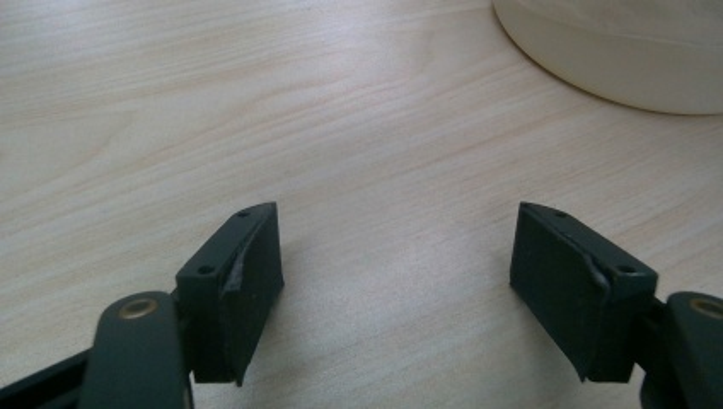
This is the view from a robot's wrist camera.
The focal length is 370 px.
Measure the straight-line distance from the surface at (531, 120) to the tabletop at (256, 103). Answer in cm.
10.6 centimeters.
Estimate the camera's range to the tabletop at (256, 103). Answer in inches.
5.7 inches.
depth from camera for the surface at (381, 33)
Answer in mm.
167 millimeters.
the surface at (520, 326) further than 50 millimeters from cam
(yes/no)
Yes.
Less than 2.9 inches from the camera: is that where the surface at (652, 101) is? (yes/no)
No.
